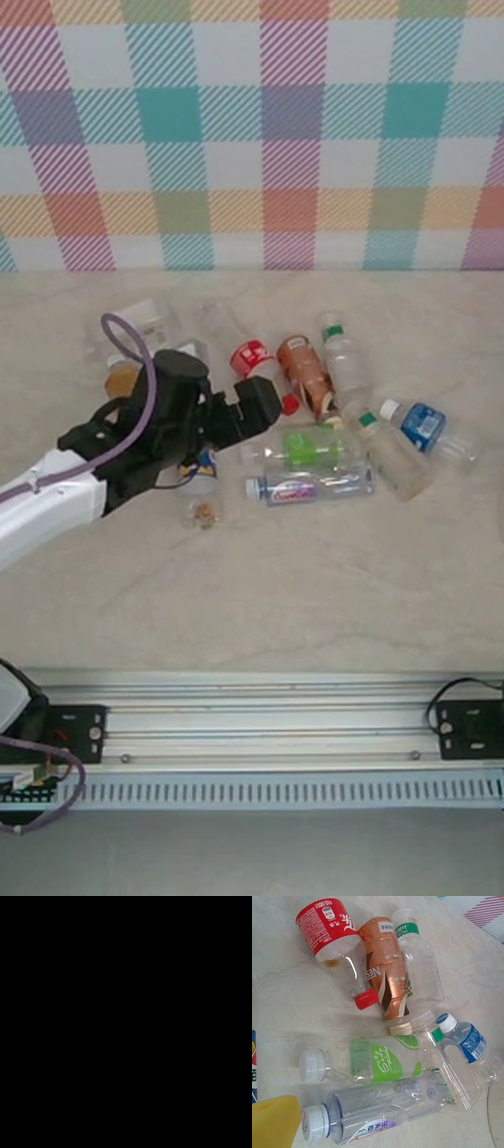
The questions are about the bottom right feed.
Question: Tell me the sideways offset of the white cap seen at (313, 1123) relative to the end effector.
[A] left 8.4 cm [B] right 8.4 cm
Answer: [A] left 8.4 cm

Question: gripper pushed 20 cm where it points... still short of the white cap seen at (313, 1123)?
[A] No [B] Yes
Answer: [A] No

